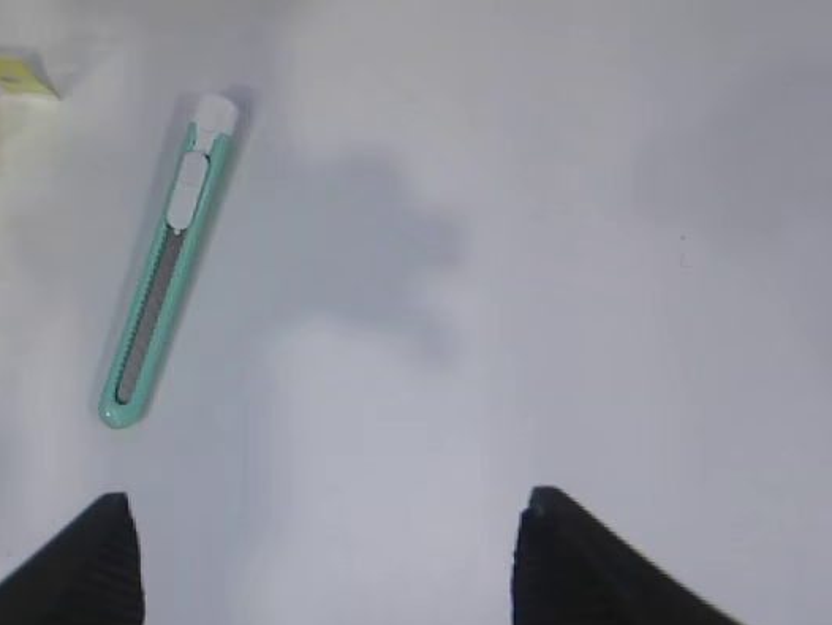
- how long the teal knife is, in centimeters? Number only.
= 13
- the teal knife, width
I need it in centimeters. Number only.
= 2
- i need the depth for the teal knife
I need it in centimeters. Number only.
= 28
